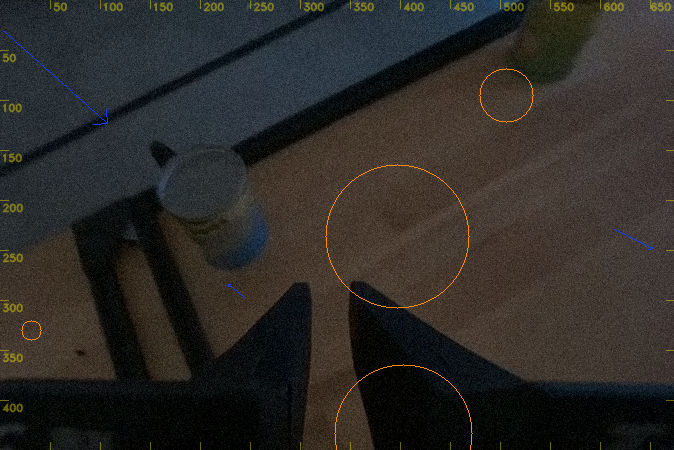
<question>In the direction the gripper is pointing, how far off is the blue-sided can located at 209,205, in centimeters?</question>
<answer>18.3 centimetres.</answer>
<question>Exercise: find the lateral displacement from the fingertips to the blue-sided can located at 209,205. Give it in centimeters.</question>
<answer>Left: 6.8 centimetres.</answer>
